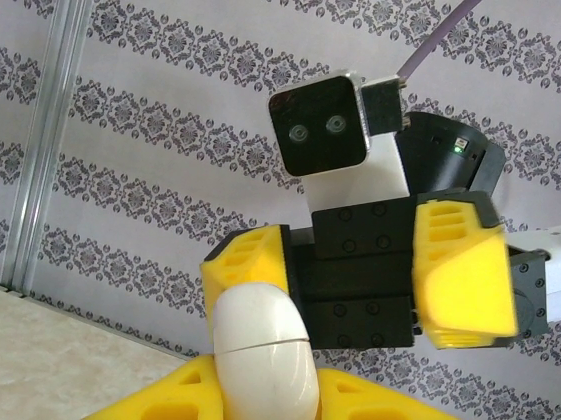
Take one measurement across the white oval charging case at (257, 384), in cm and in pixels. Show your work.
True span ≈ 2.0 cm
Edges: (222, 389), (317, 376)
Apparent span = √((317 − 222)² + (389 − 376)²) = 96 px
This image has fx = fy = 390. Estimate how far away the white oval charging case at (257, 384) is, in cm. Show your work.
Distance from the camera = focal length × true span / apparent span = 390 × 2.0 / 96 = 8.1 cm
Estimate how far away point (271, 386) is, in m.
0.077
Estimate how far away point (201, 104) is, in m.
0.651
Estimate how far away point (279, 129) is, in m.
0.187
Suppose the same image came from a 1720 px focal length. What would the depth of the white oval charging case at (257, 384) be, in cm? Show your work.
Distance from the camera = focal length × true span / apparent span = 1720 × 2.0 / 96 = 35.8 cm
